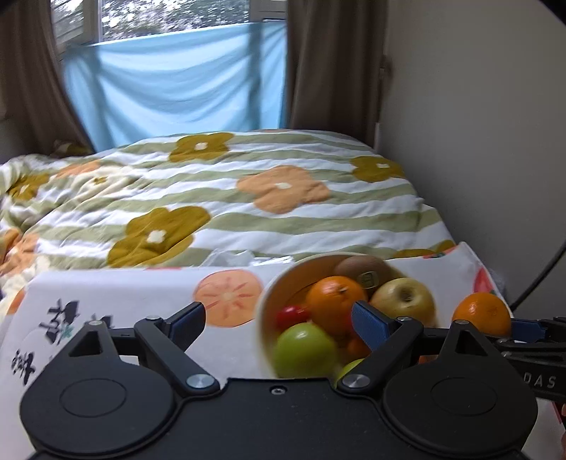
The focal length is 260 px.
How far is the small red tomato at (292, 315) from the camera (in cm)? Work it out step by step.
Actual size ≈ 3.1 cm
Endpoints: (276, 322), (306, 310)
Apparent size = √((306 - 276)² + (322 - 310)²) = 32 px
Depth = focal length × actual size / apparent size = 260 × 3.1 / 32 = 25.2 cm
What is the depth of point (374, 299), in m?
0.246
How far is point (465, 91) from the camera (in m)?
0.623
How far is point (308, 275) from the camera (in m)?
0.298
